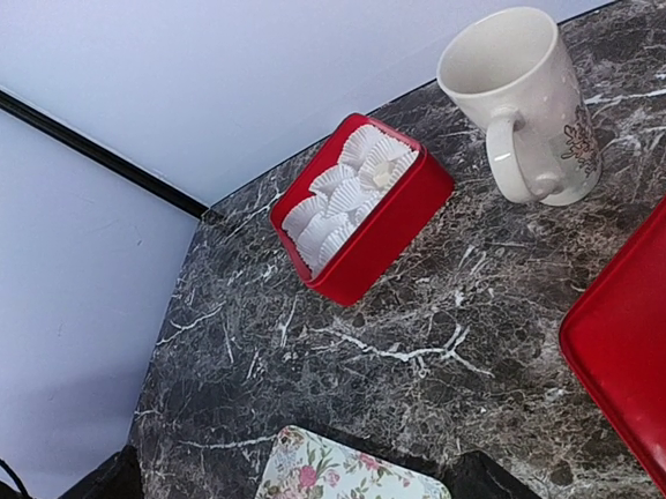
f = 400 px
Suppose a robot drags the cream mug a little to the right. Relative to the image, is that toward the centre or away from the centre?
Away from the centre

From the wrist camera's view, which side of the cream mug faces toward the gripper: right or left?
Left

